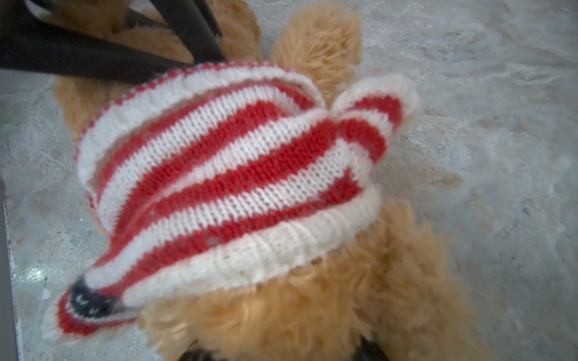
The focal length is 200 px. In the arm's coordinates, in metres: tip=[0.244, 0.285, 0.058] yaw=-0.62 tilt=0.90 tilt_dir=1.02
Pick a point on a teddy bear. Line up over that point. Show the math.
Teddy bear: pixel (247, 211)
Going straight down, the gripper lands at: (282, 305)
Offset right in the picture ≈ -0.003 m
Offset up in the picture ≈ 0.027 m
Picture right, in the arm's axes = (cos(yaw), sin(yaw)) = (cos(-0.62), sin(-0.62)) = (0.814, -0.581)
Picture up, in the arm's axes = (-sin(yaw), cos(yaw)) = (0.581, 0.814)
Move = offset right × picture right + offset up × picture up = -0.003 × (0.814, -0.581) + 0.027 × (0.581, 0.814) = (0.013, 0.024) m
Goal = tip + move = (0.244, 0.285) + (0.013, 0.024) = (0.257, 0.309) m
Length of the move = √(0.013² + 0.024²) = 0.027 m
Lined up before moving (within 0.02 m)? 0.027 ≥ 0.02, so no
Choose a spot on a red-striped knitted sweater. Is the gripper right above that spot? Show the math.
Red-striped knitted sweater: pixel (223, 171)
Going straight down, the gripper lands at: (282, 305)
Offset right in the picture ≈ -0.010 m
Offset up in the picture ≈ 0.038 m
Picture right, in the arm's axes = (cos(yaw), sin(yaw)) = (cos(-0.62), sin(-0.62)) = (0.814, -0.581)
Picture up, in the arm's axes = (-sin(yaw), cos(yaw)) = (0.581, 0.814)
Move = offset right × picture right + offset up × picture up = -0.010 × (0.814, -0.581) + 0.038 × (0.581, 0.814) = (0.014, 0.037) m
Goal = tip + move = (0.244, 0.285) + (0.014, 0.037) = (0.258, 0.322) m
Length of the move = √(0.014² + 0.037²) = 0.040 m
Lined up (within 0.02 m)? 0.040 ≥ 0.02, so no
